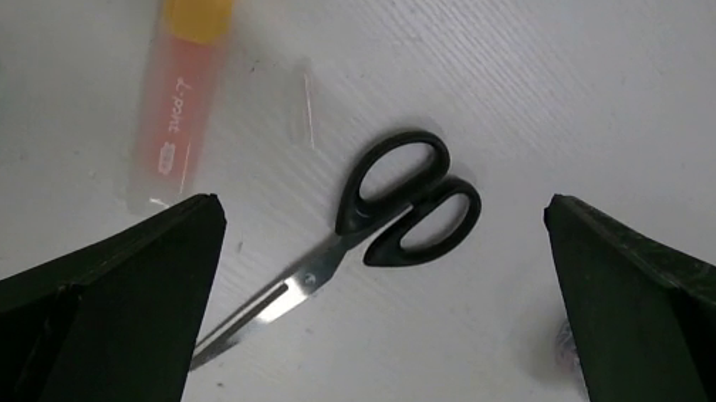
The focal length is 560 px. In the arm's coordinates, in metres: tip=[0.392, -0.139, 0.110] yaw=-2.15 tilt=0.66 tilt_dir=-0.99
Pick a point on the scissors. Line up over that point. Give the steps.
Scissors: at (374, 222)
Where the gripper would land: (326, 121)
Error right in the picture ≈ 0.018 m
Error up in the picture ≈ -0.046 m
Picture right, in the arm's axes = (cos(yaw), sin(yaw)) = (cos(-2.15), sin(-2.15)) = (-0.547, -0.837)
Picture up, in the arm's axes = (-sin(yaw), cos(yaw)) = (0.837, -0.547)
Move = error right × picture right + error up × picture up = 0.018 × (-0.547, -0.837) + (-0.046) × (0.837, -0.547) = (-0.048, 0.010) m
New position = tip + move = (0.392, -0.139) + (-0.048, 0.010) = (0.344, -0.129) m
Length of the move = √((-0.048)² + 0.010²) = 0.049 m
Lined up already (within 0.02 m)? 0.049 ≥ 0.02, so no
